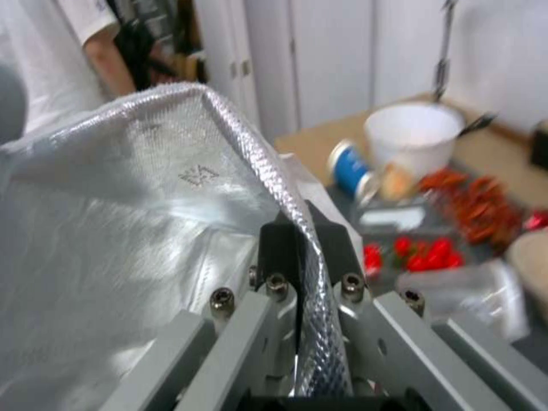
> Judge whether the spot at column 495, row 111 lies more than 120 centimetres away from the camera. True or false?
false
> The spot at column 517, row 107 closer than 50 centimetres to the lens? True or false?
false
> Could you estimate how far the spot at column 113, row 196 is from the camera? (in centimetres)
18.2
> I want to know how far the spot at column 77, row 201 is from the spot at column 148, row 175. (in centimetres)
5.4
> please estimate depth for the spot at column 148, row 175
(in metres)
0.170
